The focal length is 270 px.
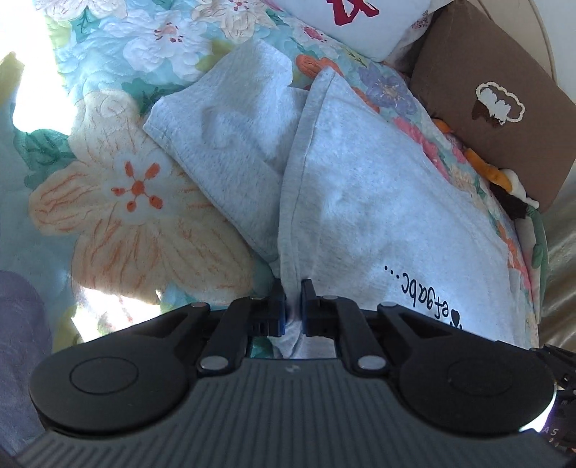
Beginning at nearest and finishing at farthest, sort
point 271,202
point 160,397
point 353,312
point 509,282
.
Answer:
1. point 160,397
2. point 353,312
3. point 271,202
4. point 509,282

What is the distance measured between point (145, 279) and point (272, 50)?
0.236 m

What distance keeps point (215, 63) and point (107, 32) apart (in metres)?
0.130

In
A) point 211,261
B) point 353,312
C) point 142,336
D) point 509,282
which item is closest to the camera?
point 142,336

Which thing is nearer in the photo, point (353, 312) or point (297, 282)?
point (353, 312)

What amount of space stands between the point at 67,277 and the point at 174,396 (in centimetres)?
10.2

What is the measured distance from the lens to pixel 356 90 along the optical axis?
0.383 m

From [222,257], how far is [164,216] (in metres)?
0.043

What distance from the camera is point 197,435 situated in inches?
1.46

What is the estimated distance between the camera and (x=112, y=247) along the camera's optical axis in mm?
121

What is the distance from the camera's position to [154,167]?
152mm

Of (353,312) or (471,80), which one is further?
(471,80)

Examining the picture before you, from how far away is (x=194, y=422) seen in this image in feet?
0.131

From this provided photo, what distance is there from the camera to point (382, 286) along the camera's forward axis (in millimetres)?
193

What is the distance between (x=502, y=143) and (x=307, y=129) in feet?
1.937

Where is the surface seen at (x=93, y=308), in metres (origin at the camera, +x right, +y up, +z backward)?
(-0.096, -0.041, -0.101)

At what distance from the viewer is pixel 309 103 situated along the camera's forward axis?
0.262 meters

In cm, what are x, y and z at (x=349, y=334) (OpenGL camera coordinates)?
(1.7, -3.3, -7.4)

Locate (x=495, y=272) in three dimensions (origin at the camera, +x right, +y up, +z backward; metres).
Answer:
(0.363, -0.087, -0.373)

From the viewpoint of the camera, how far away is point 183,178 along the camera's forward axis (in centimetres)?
15.9

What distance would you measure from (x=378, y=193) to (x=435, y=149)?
275 mm

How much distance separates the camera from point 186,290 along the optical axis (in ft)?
0.444
